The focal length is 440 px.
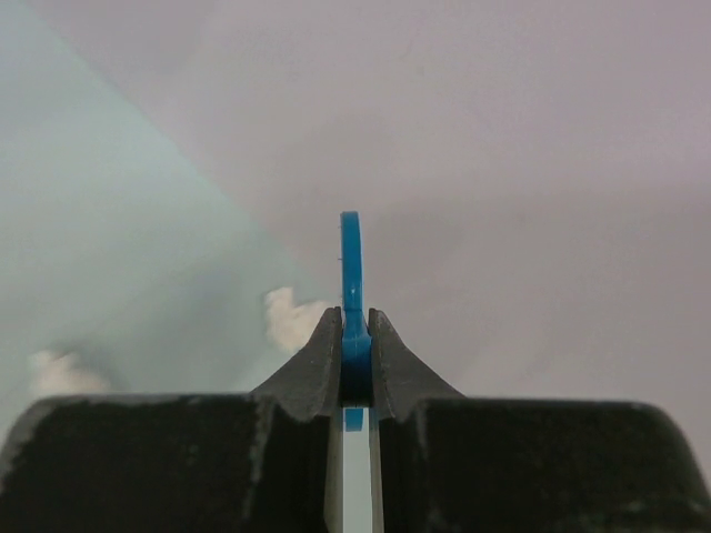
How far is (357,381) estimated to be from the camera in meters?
0.106

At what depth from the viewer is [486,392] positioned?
49.1 centimetres

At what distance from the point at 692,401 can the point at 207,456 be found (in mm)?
494

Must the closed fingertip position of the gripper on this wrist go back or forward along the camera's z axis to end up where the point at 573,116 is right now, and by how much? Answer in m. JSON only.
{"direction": "forward", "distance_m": 0.175}

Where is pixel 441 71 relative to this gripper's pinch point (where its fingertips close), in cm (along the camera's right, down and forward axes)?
(7.1, -17.2, 20.1)

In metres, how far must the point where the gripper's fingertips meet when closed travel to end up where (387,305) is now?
0.344

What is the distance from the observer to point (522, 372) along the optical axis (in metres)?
0.456

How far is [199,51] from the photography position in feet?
1.442

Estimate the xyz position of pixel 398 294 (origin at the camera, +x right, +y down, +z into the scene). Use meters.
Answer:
(0.046, 0.035, 0.477)

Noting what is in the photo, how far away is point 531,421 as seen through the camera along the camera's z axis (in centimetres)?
3.3

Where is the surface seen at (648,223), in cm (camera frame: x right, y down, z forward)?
(23.1, -3.1, 33.7)

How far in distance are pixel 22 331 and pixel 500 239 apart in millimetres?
395

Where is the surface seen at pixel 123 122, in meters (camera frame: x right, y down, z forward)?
(-0.263, -0.158, 0.488)

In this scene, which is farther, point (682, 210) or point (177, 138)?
point (177, 138)

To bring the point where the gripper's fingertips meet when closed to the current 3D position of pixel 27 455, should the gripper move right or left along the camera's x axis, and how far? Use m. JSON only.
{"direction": "left", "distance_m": 0.024}

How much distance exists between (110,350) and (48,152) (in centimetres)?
21.4

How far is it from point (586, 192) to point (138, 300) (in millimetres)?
390

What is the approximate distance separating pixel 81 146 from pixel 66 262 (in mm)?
145

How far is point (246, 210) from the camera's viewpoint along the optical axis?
0.513 meters

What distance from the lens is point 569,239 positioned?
14.55 inches

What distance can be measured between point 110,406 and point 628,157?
0.376m

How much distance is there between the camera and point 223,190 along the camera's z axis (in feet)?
1.683

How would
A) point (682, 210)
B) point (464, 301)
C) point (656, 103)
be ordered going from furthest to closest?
1. point (464, 301)
2. point (682, 210)
3. point (656, 103)

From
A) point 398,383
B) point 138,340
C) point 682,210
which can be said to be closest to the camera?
point 398,383

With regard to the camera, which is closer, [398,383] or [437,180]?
[398,383]

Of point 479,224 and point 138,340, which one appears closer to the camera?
point 138,340

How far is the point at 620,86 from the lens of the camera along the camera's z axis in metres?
0.303
